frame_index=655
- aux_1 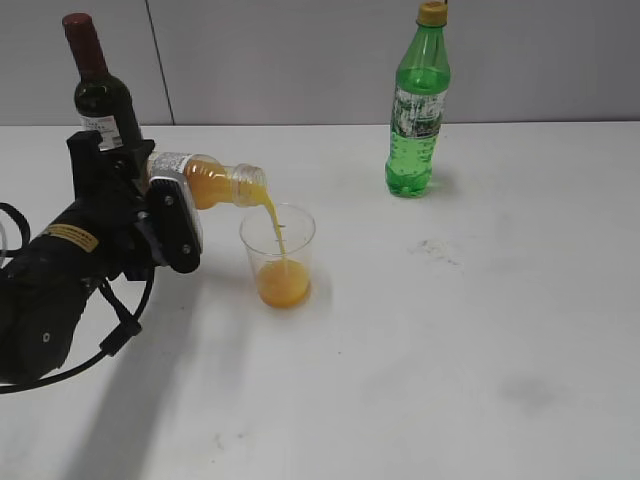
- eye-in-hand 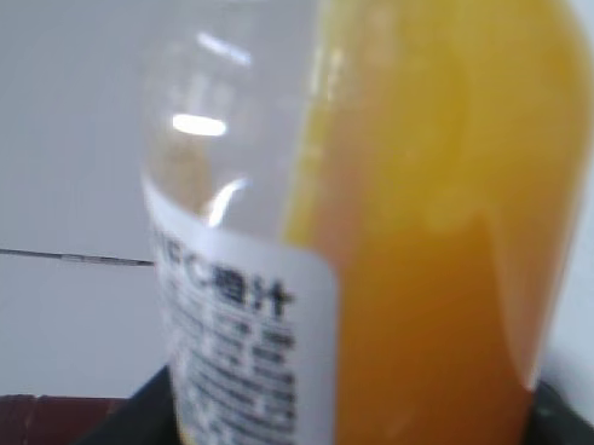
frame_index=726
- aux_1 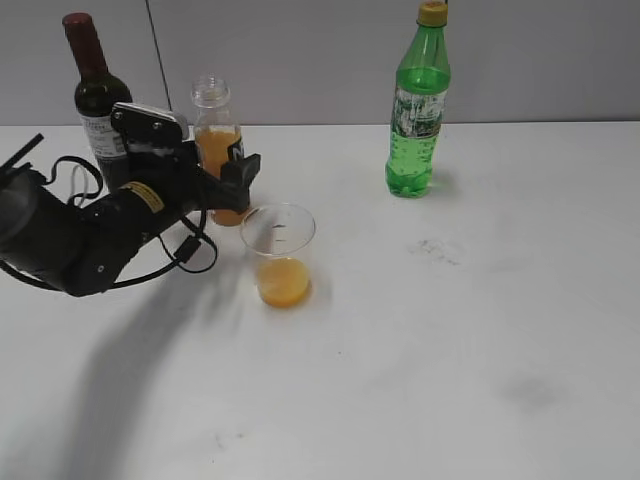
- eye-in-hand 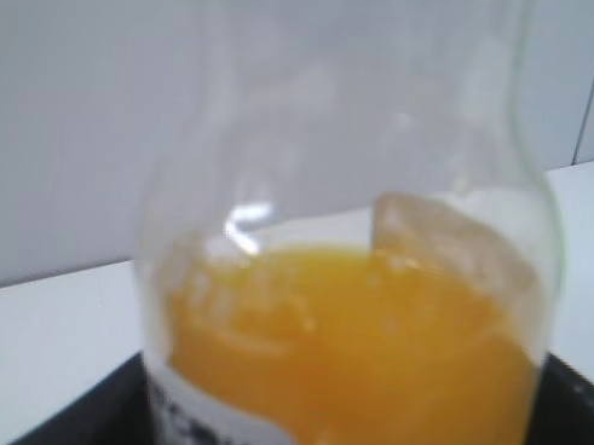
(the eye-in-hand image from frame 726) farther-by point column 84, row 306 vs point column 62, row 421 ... 0.229 m
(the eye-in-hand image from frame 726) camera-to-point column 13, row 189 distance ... 0.311 m
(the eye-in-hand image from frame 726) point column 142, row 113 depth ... 0.317 m
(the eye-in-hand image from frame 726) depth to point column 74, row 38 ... 0.283 m
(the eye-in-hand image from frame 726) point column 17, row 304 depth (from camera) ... 0.318 m
